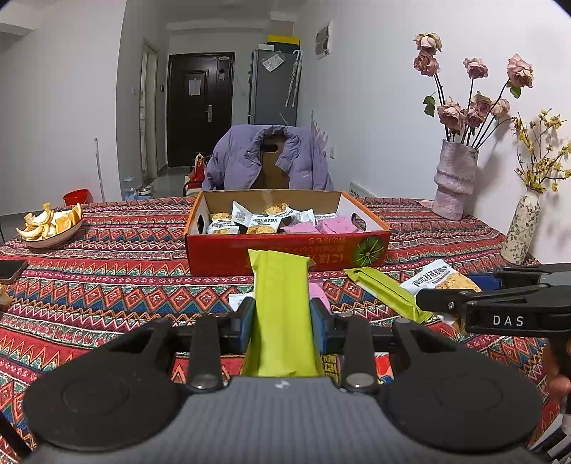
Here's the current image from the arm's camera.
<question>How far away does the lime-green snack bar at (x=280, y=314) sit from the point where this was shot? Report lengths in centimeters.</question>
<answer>13.4 cm</answer>
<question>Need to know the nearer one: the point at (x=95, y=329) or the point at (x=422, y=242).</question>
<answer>The point at (x=95, y=329)</answer>
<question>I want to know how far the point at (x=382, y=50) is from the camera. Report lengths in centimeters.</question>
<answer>113.7 cm</answer>
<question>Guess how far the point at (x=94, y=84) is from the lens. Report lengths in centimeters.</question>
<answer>184.4 cm</answer>
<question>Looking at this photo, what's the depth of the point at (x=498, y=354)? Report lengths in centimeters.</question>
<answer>24.7 cm</answer>
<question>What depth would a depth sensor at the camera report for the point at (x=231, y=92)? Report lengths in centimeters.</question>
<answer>413.6 cm</answer>
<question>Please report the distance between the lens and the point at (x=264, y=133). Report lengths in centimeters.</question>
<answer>124.4 cm</answer>
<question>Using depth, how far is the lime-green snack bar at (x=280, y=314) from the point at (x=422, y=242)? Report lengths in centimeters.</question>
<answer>50.9 cm</answer>
